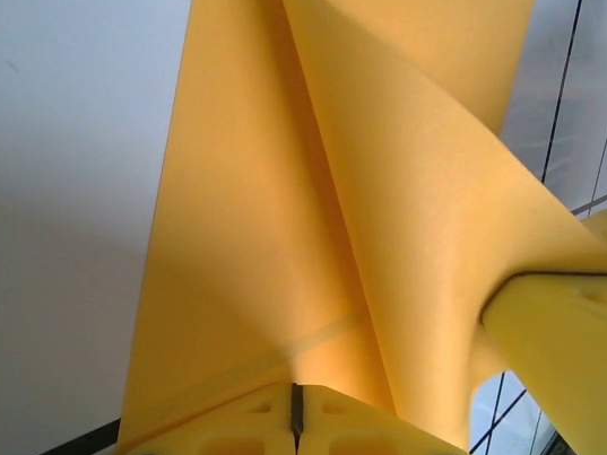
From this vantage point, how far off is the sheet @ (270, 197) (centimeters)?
About 7.8 centimeters from the camera.

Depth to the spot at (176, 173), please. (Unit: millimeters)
Depth: 64 millimeters.

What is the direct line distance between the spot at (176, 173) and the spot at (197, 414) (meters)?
Approximately 0.042 meters.

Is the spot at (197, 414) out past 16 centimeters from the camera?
No

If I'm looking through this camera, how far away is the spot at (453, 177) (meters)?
It's about 0.073 meters away.

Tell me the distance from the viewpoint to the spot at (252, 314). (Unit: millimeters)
81 millimeters, roughly.

